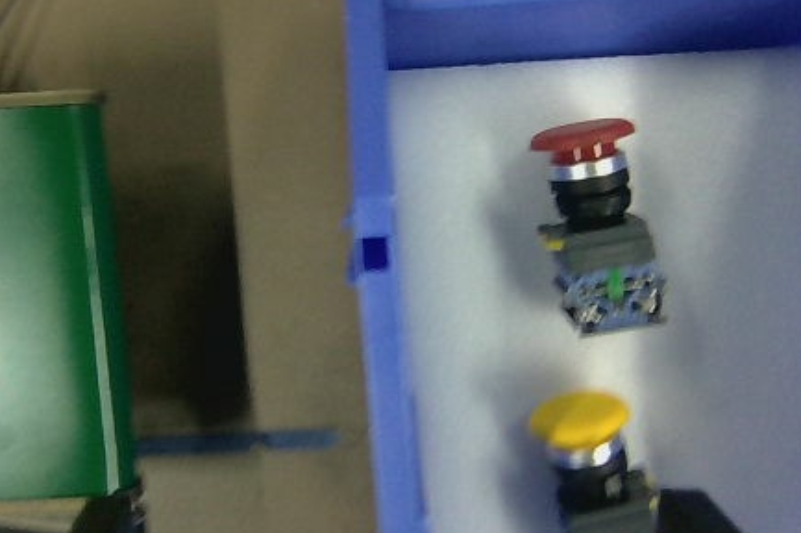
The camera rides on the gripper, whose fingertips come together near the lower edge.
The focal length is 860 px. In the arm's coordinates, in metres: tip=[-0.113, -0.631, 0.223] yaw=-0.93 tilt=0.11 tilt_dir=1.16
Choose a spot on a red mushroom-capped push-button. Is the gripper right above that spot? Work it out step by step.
Red mushroom-capped push-button: at (589, 139)
Going straight down, the gripper lands at: (386, 397)
Error right in the image ~ 0.075 m
Error up in the image ~ 0.076 m
Image right, in the arm's axes = (cos(yaw), sin(yaw)) = (cos(-0.93), sin(-0.93)) = (0.598, -0.802)
Image up, in the arm's axes = (-sin(yaw), cos(yaw)) = (0.802, 0.598)
Move = error right * image right + error up * image up = 0.075 * (0.598, -0.802) + 0.076 * (0.802, 0.598) = (0.106, -0.015) m
New position = tip + move = (-0.113, -0.631) + (0.106, -0.015) = (-0.007, -0.646) m
Distance to move = sqrt(0.106**2 + (-0.015)**2) = 0.107 m
Lined up (within 0.02 m)? 0.107 >= 0.02, so no
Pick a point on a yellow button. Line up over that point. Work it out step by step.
Yellow button: at (576, 421)
Going straight down, the gripper lands at: (386, 397)
Error right in the image ~ 0.073 m
Error up in the image ~ -0.031 m
Image right, in the arm's axes = (cos(yaw), sin(yaw)) = (cos(-0.93), sin(-0.93)) = (0.598, -0.802)
Image up, in the arm's axes = (-sin(yaw), cos(yaw)) = (0.802, 0.598)
Move = error right * image right + error up * image up = 0.073 * (0.598, -0.802) + (-0.031) * (0.802, 0.598) = (0.019, -0.077) m
New position = tip + move = (-0.113, -0.631) + (0.019, -0.077) = (-0.094, -0.708) m
Distance to move = sqrt(0.019**2 + (-0.077)**2) = 0.079 m
Already lined up (within 0.02 m)? 0.079 >= 0.02, so no
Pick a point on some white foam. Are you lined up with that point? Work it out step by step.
White foam: at (727, 387)
Going straight down, the gripper lands at: (386, 397)
Error right in the image ~ 0.140 m
Error up in the image ~ -0.025 m
Image right, in the arm's axes = (cos(yaw), sin(yaw)) = (cos(-0.93), sin(-0.93)) = (0.598, -0.802)
Image up, in the arm's axes = (-sin(yaw), cos(yaw)) = (0.802, 0.598)
Move = error right * image right + error up * image up = 0.140 * (0.598, -0.802) + (-0.025) * (0.802, 0.598) = (0.064, -0.127) m
New position = tip + move = (-0.113, -0.631) + (0.064, -0.127) = (-0.049, -0.758) m
Distance to move = sqrt(0.064**2 + (-0.127)**2) = 0.142 m
Lined up (within 0.02 m)? 0.142 >= 0.02, so no
